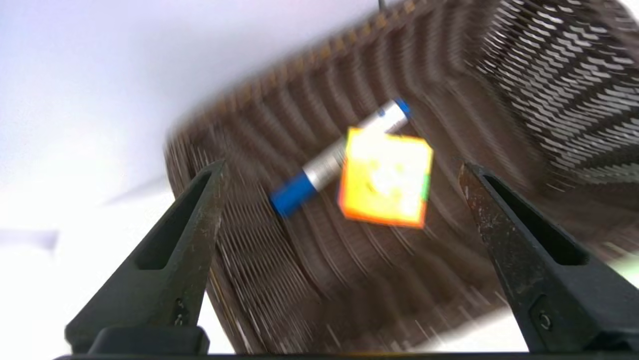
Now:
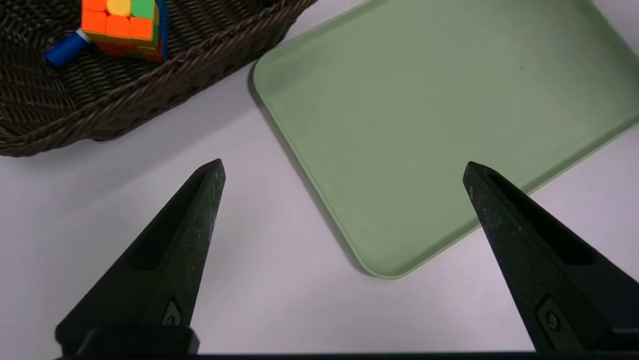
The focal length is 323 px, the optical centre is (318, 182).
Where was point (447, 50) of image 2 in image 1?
out of view
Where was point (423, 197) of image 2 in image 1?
out of view
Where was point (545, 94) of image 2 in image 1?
out of view
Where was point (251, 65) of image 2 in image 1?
hidden
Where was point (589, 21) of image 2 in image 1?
out of view
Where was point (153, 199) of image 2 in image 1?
out of view
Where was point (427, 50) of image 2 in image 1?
out of view
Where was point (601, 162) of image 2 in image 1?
out of view
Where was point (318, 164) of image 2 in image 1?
out of view
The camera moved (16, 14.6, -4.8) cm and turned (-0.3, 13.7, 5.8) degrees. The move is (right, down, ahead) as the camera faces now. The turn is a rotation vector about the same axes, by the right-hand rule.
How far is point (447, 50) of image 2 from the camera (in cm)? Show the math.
In image 1: out of view, so can't triangulate
Depth by eye: about 36.2 cm
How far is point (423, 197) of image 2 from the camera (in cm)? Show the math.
In image 1: out of view, so can't triangulate
Depth by eye: about 33.0 cm
